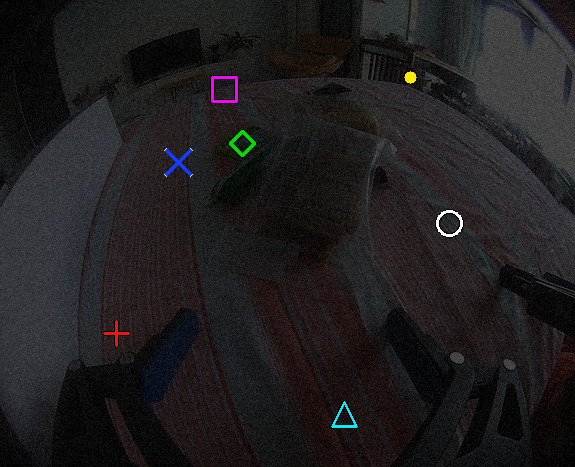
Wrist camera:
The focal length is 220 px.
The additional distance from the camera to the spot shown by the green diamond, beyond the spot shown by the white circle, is 2 inches.
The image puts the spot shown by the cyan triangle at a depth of 3 inches.
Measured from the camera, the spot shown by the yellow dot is 49 inches away.
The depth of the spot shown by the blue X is 8 inches.
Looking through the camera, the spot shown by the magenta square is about 15 inches away.
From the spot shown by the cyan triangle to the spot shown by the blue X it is 10 inches.
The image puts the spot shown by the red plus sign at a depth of 4 inches.
